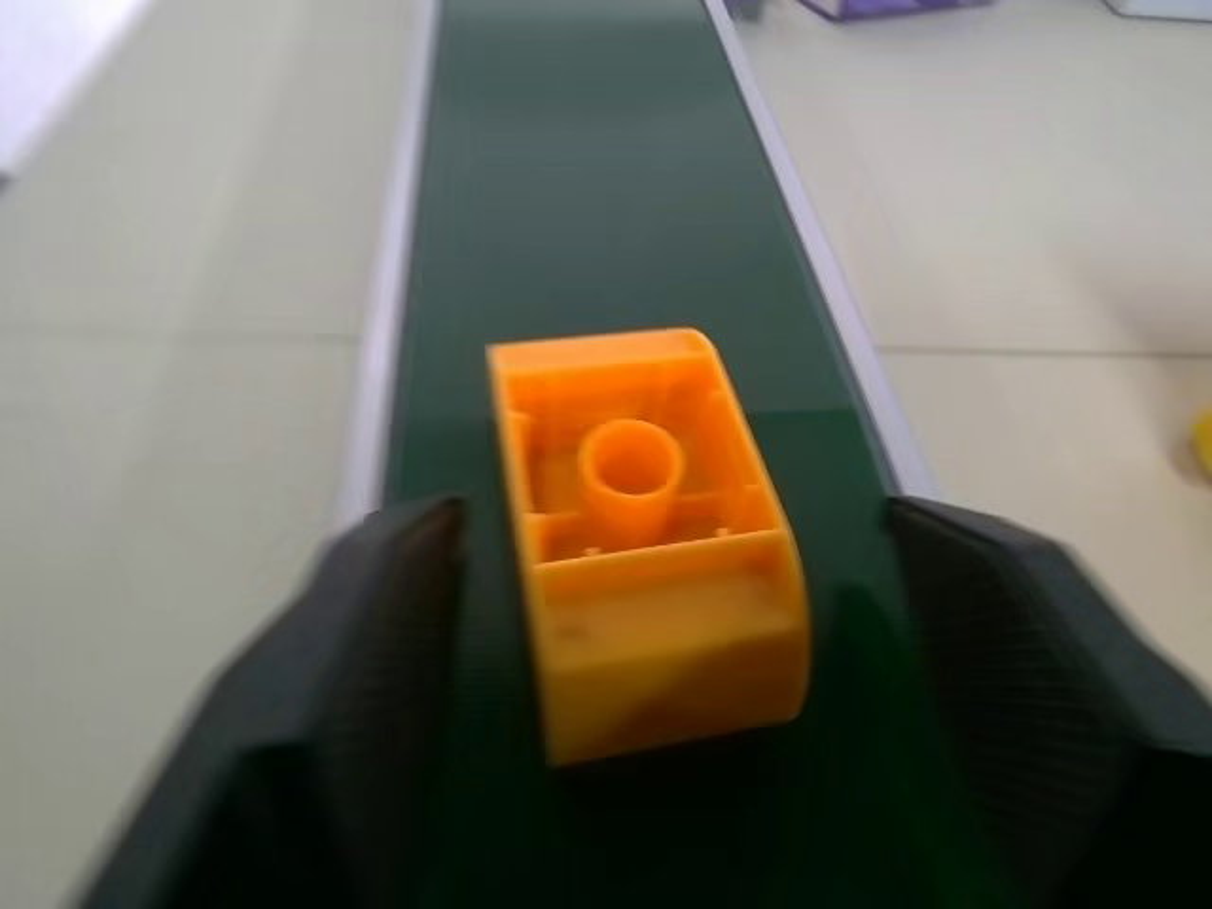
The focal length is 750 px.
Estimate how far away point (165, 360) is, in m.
0.219
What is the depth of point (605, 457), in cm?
10.4
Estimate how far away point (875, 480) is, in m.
0.115
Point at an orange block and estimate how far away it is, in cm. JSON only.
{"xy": [658, 559], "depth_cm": 9.1}
